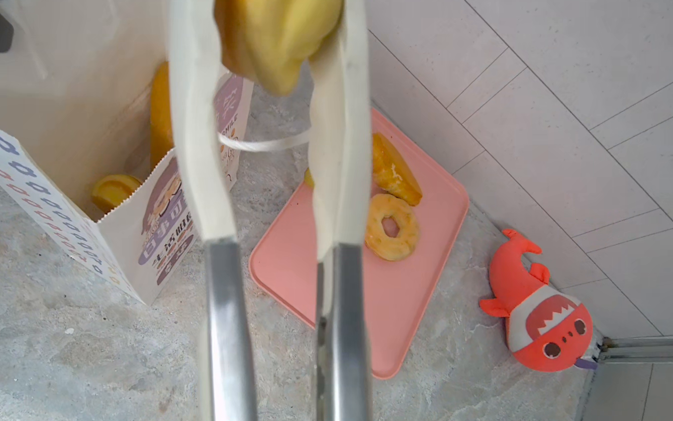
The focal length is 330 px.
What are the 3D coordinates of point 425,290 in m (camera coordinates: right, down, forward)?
(0.142, 0.128, 0.563)

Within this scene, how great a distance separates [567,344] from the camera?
53.3cm

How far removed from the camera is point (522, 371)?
1.943 ft

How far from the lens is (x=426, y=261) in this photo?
0.585m

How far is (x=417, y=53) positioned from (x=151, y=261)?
516 mm

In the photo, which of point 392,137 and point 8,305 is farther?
point 392,137

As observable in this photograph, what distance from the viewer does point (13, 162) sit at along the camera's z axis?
0.555 ft

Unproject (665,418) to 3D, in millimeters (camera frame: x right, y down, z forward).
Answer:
(533, 321, 585)

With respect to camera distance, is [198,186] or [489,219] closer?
[198,186]

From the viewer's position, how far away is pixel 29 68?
21.7cm

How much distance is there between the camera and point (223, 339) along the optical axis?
5.6 centimetres

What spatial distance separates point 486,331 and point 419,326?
0.442 feet

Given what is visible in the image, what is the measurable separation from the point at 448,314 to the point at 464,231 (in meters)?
0.155

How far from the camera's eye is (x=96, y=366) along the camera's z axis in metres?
0.335

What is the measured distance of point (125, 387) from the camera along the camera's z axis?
339 millimetres

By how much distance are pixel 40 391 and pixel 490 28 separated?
711 millimetres

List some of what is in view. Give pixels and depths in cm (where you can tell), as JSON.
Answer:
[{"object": "brown wedge-shaped loaf", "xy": [398, 176], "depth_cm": 55.8}, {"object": "pale ring doughnut", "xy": [393, 228]}, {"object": "flat pink tray", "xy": [406, 290], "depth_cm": 54.7}]

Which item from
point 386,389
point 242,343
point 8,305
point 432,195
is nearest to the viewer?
point 242,343
